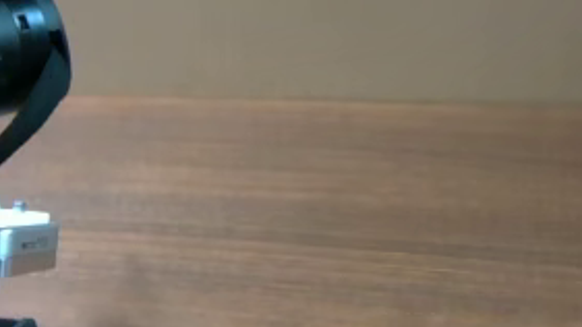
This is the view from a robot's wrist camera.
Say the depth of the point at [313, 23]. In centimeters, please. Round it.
63 cm
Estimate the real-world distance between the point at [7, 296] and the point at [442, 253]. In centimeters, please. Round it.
27 cm
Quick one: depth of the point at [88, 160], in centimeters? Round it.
59 cm
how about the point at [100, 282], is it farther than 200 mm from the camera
yes
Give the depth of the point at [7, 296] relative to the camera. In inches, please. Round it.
17 in
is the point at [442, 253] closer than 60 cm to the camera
yes
